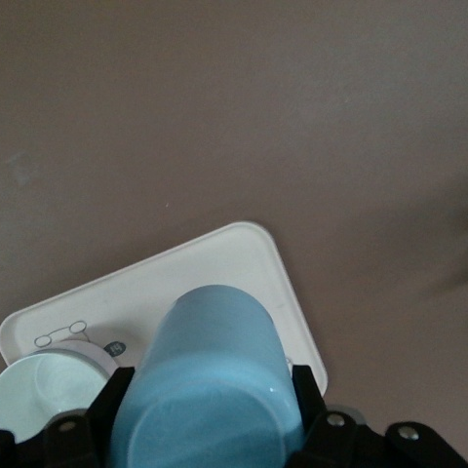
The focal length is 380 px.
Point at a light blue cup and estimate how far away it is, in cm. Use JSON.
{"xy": [210, 400], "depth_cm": 10.8}
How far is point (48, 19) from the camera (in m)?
0.36
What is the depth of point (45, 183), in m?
0.38
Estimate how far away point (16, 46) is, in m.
0.36
